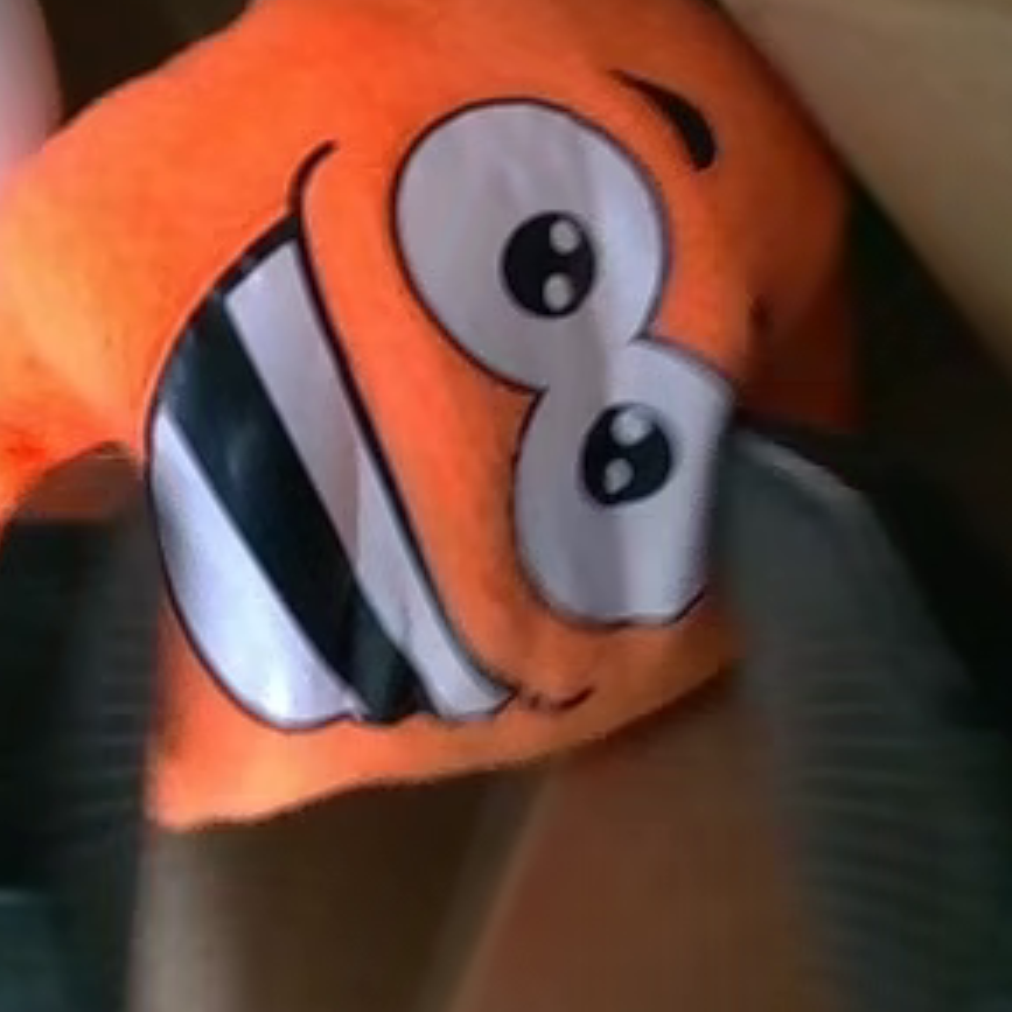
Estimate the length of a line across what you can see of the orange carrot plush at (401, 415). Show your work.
Actual span ≈ 5.9 cm
Opposite edges: (166, 69), (615, 729)
Apparent span = sqrt((615 - 166)^2 + (729 - 69)^2) = 798 px
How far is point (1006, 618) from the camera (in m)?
0.073
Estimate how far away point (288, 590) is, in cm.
9.3
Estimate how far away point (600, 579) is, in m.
0.097
